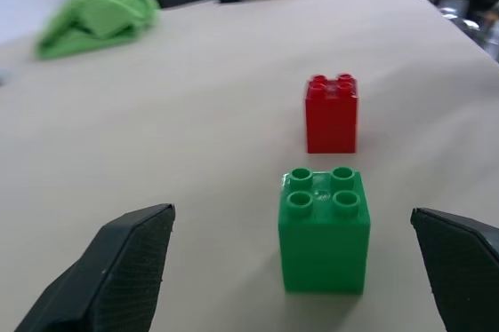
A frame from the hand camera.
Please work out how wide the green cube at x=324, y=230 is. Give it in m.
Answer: About 0.032 meters across.
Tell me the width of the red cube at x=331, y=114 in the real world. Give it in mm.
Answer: I'd estimate 32 millimeters.
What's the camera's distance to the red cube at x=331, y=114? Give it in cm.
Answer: I'd estimate 21.7 centimeters.
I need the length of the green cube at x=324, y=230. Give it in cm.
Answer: Looks like 5.0 centimeters.
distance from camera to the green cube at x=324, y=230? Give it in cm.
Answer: The depth is 12.4 centimeters.
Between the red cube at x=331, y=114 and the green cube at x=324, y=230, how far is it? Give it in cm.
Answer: My estimate is 11.4 centimeters.
